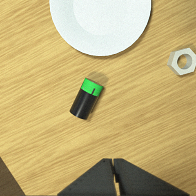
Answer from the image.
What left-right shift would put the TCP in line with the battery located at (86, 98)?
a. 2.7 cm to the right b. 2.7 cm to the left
b

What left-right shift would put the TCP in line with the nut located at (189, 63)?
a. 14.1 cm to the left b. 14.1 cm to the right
b

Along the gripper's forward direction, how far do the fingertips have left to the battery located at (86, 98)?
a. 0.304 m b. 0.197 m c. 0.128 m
b

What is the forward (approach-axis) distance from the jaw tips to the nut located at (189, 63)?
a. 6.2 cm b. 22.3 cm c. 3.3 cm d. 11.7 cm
b

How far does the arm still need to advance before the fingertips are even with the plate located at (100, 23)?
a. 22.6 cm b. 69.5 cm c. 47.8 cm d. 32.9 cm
a

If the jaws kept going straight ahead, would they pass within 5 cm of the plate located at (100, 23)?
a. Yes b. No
b

